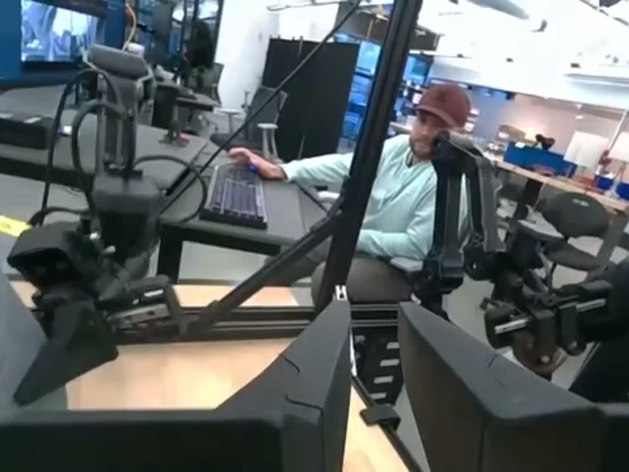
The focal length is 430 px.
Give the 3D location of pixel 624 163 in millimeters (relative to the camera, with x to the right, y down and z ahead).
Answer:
(2455, -576, 3247)

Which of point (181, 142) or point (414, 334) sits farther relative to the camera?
point (181, 142)

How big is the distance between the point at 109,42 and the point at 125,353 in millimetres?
1119

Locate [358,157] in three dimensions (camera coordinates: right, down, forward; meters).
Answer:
(0.072, -0.127, 0.693)

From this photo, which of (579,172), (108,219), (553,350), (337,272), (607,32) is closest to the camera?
(108,219)

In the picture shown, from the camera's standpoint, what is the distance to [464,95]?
137.2 centimetres

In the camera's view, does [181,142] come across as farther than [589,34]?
No

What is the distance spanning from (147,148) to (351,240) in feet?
2.576

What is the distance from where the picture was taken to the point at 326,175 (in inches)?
60.69

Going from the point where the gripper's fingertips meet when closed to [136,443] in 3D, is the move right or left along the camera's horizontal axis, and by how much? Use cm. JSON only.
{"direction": "left", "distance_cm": 2.9}

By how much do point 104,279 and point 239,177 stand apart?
3.285 ft

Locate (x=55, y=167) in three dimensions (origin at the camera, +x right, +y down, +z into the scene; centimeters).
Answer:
(-55.0, -14.6, 91.8)

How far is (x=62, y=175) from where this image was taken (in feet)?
3.036

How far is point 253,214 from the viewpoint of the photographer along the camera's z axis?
3.504 ft

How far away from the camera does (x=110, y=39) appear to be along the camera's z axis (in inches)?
53.05

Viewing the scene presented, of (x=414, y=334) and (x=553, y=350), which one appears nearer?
(x=414, y=334)

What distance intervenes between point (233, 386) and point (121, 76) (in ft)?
1.387

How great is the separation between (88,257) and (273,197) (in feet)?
3.131

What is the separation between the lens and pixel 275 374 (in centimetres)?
6.8

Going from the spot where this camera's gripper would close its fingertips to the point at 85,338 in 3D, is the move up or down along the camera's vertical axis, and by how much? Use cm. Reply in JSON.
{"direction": "down", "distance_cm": 6.2}

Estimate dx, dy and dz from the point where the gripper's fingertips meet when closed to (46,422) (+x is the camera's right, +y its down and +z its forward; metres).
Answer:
(-0.036, -0.005, -0.073)

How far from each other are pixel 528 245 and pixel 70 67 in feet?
3.900

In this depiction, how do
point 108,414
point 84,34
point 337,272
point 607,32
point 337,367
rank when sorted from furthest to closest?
point 607,32, point 84,34, point 337,272, point 337,367, point 108,414

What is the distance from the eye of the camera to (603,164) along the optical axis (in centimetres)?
332.9

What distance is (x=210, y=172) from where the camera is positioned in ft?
4.354

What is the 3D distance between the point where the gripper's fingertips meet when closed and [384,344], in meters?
0.781

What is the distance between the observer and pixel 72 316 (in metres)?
0.339
